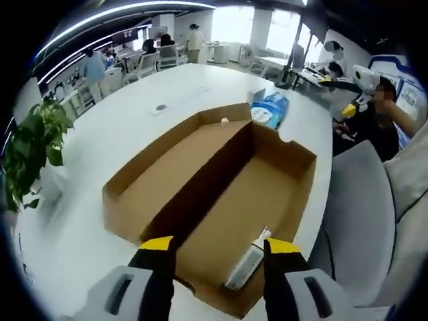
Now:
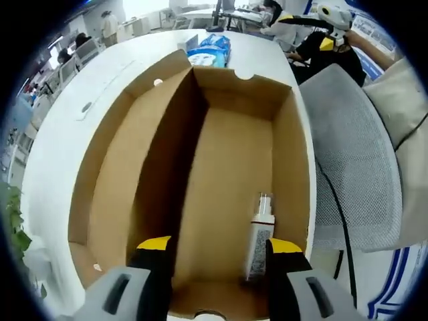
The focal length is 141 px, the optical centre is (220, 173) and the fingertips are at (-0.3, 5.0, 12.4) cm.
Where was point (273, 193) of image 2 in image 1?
[275, 232]
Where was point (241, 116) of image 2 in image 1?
[275, 169]
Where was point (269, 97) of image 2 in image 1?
[300, 161]
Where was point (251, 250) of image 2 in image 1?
[240, 263]
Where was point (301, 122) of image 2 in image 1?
[313, 182]
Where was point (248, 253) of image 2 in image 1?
[236, 265]
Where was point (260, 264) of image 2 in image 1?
[241, 277]
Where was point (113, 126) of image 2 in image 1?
[178, 137]
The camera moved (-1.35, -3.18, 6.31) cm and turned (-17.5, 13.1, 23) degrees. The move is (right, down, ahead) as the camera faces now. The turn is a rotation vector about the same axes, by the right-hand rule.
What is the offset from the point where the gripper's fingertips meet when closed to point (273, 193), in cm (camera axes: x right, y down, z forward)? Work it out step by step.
In image 1: (275, 232)
Lens distortion: too large to triangulate
Depth ≈ 19.3 cm
Right of the camera ≈ 7.7 cm
Down from the camera ≈ 2.8 cm
Offset = (right, down, depth) - fingertips = (7.7, 2.8, 19.3) - (-0.3, 5.0, 12.4) = (8.0, -2.2, 6.9) cm
If I closed now, would that point be between the fingertips? no
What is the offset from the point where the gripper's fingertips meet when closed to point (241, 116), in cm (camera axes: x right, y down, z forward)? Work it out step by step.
In image 1: (275, 169)
Lens distortion: too large to triangulate
Depth ≈ 24.1 cm
Right of the camera ≈ 3.7 cm
Down from the camera ≈ -10.6 cm
Offset = (right, down, depth) - fingertips = (3.7, -10.6, 24.1) - (-0.3, 5.0, 12.4) = (4.0, -15.6, 11.7) cm
If I closed now, would that point be between the fingertips? no
